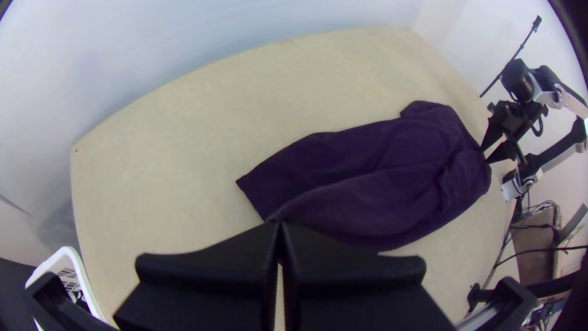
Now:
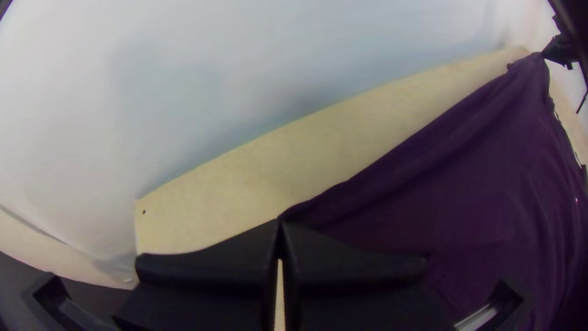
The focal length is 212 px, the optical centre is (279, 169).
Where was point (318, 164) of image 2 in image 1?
[160, 109]
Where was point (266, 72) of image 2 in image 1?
[139, 62]
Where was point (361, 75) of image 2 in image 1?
[201, 59]
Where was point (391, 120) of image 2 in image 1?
[206, 82]
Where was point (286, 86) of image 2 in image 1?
[151, 70]
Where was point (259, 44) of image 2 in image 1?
[135, 48]
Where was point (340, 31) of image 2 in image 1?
[181, 35]
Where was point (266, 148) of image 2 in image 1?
[138, 105]
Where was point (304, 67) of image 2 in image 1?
[160, 58]
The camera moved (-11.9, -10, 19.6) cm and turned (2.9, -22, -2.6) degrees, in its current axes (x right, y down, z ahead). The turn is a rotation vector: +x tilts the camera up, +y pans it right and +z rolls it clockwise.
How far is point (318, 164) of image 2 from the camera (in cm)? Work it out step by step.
Same point in image 1: (160, 109)
Lens distortion: too large to triangulate
Depth ≈ 22.9 cm
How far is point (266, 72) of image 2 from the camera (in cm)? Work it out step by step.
Same point in image 1: (139, 62)
Lens distortion: too large to triangulate
Depth ≈ 22.4 cm
